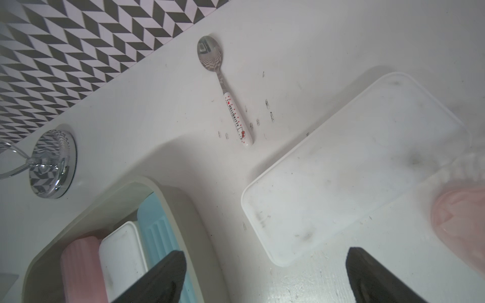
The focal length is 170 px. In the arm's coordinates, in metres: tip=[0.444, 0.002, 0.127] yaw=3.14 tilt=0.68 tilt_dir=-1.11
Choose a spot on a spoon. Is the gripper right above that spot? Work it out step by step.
Spoon: pixel (227, 98)
Spot straight below the gripper: (286, 219)
Error right in the picture ~ -0.082 m
Error up in the picture ~ 0.147 m
Picture right, in the arm's axes = (cos(yaw), sin(yaw)) = (cos(3.14), sin(3.14)) = (-1.000, 0.002)
Picture up, in the arm's axes = (-sin(yaw), cos(yaw)) = (-0.002, -1.000)
Move = error right * picture right + error up * picture up = -0.082 * (-1.000, 0.002) + 0.147 * (-0.002, -1.000) = (0.082, -0.147) m
Target = tip + move = (0.444, 0.002) + (0.082, -0.147) = (0.526, -0.145) m
Distance to move = sqrt(0.082**2 + (-0.147)**2) = 0.168 m
Lined up (within 0.02 m)? 0.168 >= 0.02, so no
